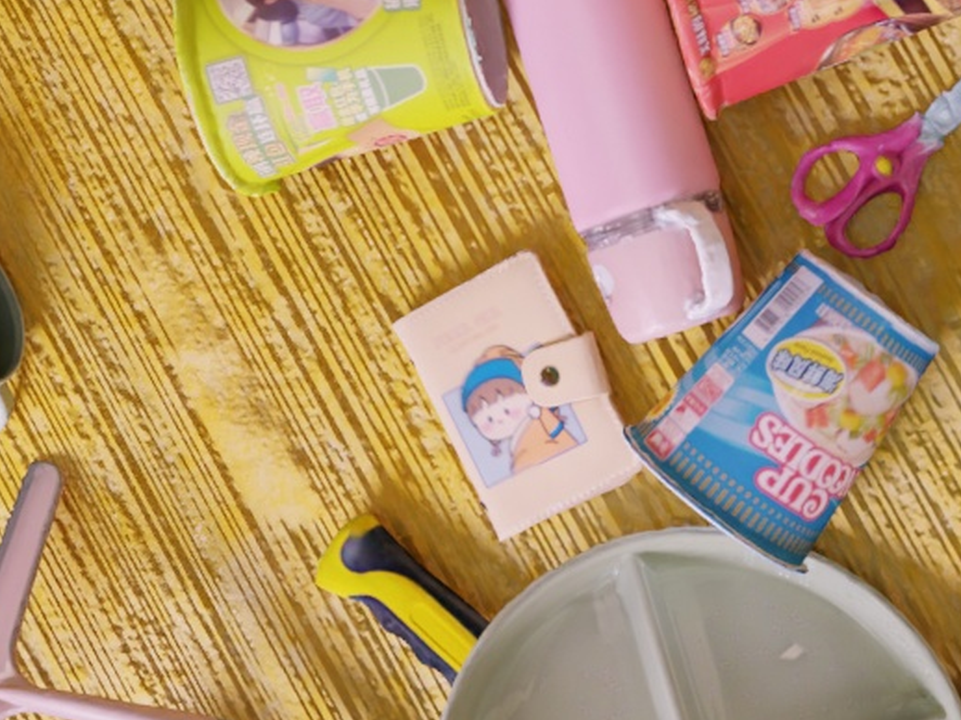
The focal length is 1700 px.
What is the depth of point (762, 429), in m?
0.66
